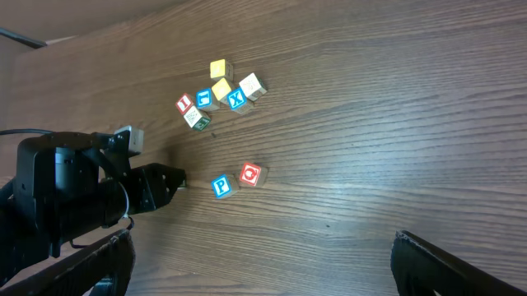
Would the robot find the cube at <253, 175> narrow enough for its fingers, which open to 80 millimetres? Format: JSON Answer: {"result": true}
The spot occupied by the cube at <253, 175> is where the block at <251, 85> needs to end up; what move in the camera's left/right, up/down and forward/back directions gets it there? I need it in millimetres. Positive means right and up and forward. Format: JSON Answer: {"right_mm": 3, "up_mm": -143, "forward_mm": -23}
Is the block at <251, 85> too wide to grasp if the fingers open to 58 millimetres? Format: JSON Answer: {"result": false}
